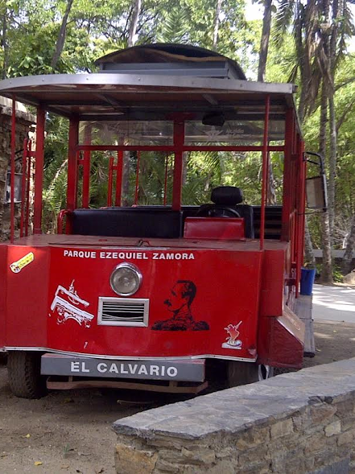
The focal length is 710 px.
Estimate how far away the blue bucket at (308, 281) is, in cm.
894.5
